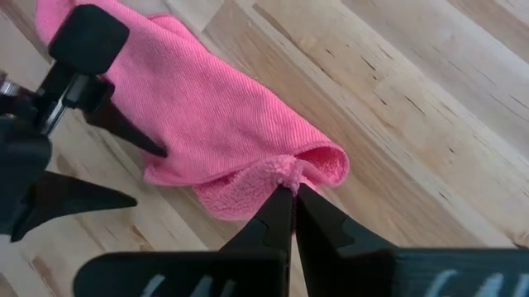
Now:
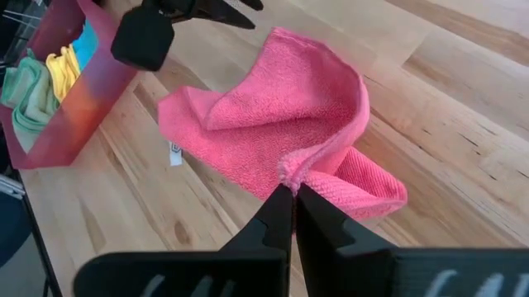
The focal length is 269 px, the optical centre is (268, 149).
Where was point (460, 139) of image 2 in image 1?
[360, 62]
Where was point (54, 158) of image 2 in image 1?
out of view
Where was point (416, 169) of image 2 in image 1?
[316, 93]
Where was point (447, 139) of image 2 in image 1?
[348, 62]
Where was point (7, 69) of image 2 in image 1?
out of view
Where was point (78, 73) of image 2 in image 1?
out of view
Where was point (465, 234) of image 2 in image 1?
[353, 158]
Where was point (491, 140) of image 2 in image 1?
[387, 64]
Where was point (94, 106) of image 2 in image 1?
out of view
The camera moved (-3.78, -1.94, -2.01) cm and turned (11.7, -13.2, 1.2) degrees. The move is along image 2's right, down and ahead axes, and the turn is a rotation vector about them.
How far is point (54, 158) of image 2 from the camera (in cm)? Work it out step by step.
In image 1: out of view, so can't triangulate
Estimated depth: about 42.5 cm
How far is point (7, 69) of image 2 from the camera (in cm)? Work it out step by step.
In image 1: out of view, so can't triangulate
Estimated depth: about 47.4 cm
